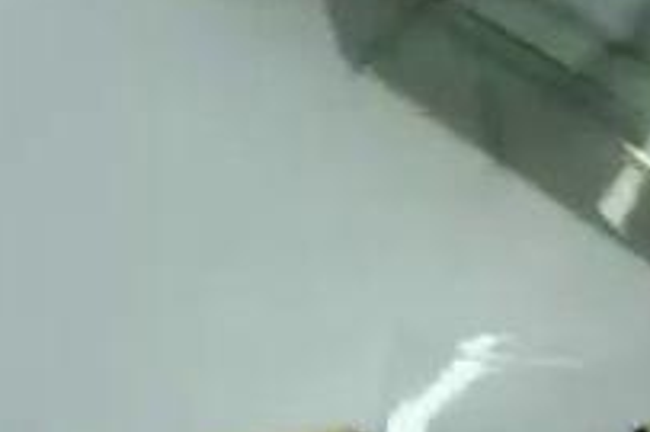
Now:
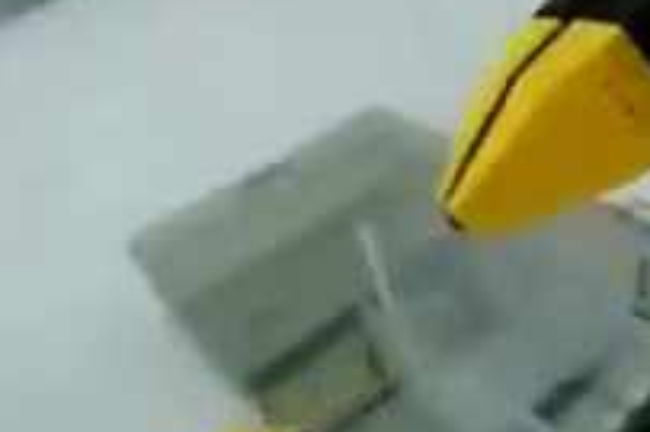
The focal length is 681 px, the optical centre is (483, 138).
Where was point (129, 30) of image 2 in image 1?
out of view
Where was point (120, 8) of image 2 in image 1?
out of view
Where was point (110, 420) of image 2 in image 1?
[67, 69]
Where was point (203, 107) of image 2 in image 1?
out of view
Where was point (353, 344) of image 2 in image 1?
out of view
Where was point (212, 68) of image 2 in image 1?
out of view
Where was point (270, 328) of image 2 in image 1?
out of view
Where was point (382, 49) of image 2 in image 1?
out of view
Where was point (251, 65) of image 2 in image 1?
out of view
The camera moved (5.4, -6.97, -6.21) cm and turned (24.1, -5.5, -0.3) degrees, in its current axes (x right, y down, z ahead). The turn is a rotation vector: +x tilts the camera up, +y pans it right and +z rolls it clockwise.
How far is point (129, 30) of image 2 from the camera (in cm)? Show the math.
In image 1: out of view, so can't triangulate
Depth ≈ 73.2 cm
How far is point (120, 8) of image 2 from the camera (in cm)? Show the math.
In image 1: out of view, so can't triangulate
Depth ≈ 82.7 cm
